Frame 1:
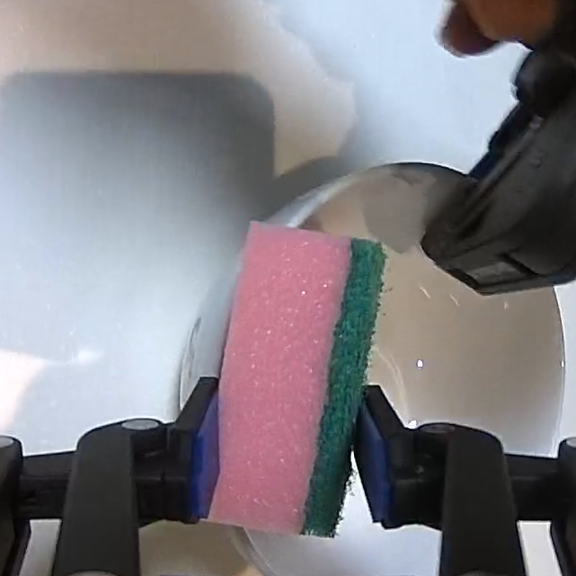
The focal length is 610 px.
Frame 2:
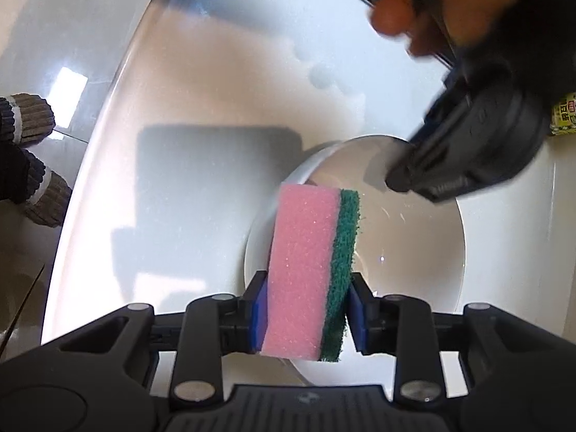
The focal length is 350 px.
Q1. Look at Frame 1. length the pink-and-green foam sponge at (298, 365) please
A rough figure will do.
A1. Approx. 70 mm.

